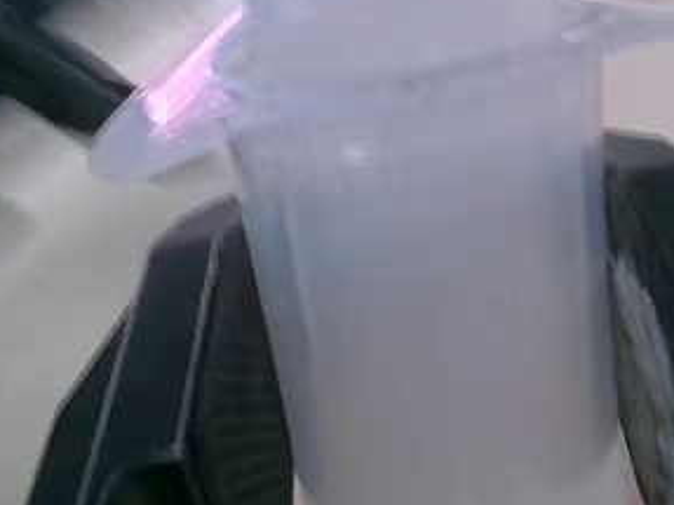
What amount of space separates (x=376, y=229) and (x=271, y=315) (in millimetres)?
13

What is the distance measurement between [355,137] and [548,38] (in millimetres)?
18

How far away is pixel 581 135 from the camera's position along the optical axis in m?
0.08

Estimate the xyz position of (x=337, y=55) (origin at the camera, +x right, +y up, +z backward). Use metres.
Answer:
(0.000, 0.016, -0.073)

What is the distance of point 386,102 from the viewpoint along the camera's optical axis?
0.07 meters

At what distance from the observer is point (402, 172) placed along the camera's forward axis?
74mm

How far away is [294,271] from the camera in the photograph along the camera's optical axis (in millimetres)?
79

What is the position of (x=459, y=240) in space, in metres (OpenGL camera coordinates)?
(0.010, 0.001, -0.077)

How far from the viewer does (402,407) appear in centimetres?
8.3

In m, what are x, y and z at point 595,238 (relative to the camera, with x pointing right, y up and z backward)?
(0.023, 0.001, -0.083)

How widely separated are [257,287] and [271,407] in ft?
0.04

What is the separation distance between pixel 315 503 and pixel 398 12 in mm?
47

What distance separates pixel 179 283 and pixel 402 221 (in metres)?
0.02

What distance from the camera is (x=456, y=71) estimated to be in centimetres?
7.2

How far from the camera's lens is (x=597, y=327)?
8.5 cm

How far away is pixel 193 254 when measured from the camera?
0.08 m

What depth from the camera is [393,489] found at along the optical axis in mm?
87

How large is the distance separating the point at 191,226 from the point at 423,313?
0.076 ft
